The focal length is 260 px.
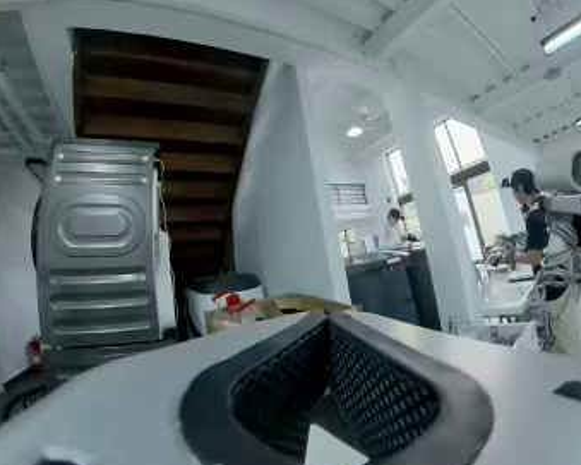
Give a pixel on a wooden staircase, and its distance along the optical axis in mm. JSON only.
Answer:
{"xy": [168, 110], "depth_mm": 1646}

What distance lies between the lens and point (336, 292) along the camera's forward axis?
1.328 meters

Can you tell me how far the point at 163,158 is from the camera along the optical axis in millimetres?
1914

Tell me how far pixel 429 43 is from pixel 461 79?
86.6 centimetres

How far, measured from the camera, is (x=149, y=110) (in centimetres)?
160.2

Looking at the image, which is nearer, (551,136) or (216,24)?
(216,24)

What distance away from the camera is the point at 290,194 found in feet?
5.377

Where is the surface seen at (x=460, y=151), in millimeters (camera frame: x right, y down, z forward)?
(3557, -1606, 4527)

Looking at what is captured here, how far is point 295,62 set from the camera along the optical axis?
58.03 inches

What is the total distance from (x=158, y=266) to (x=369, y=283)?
114.7 cm

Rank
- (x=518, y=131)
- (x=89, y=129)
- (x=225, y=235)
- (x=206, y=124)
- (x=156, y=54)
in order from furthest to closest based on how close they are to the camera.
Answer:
(x=518, y=131), (x=225, y=235), (x=206, y=124), (x=89, y=129), (x=156, y=54)

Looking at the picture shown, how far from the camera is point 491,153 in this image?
4.095 metres

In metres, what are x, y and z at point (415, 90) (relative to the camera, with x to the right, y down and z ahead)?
(1.025, -1.158, 1.757)

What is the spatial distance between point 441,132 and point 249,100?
4.688 metres

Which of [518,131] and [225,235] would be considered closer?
[225,235]

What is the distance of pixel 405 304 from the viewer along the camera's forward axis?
5.379ft

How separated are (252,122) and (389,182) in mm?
3298

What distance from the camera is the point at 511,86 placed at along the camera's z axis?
2034mm
